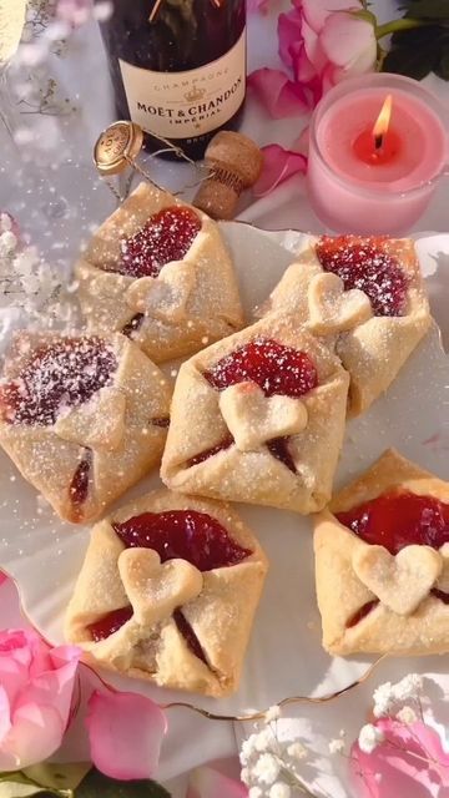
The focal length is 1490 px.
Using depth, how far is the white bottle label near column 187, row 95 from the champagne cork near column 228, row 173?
Approx. 51 millimeters
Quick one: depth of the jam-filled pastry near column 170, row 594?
Approx. 701 millimeters
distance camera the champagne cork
Approx. 817 millimeters
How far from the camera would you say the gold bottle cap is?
Approx. 784 millimeters
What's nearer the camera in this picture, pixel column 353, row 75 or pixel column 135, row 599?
Pixel column 135, row 599
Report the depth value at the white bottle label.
Approx. 789 millimeters
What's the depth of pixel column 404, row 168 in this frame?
Approx. 803 millimeters
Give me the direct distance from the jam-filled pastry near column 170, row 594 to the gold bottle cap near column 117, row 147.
Approx. 240 millimeters
